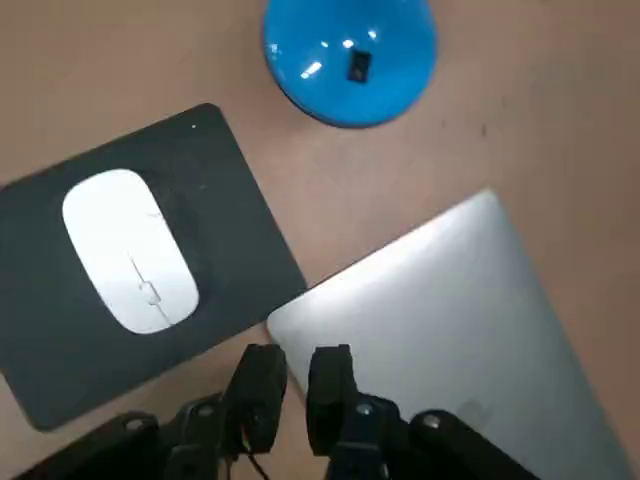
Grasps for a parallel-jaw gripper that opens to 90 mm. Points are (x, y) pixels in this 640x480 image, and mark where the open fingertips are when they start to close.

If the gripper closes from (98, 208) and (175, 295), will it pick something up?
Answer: No

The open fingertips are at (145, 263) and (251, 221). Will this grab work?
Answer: No

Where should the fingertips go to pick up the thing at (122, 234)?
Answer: [[80, 276], [191, 228]]

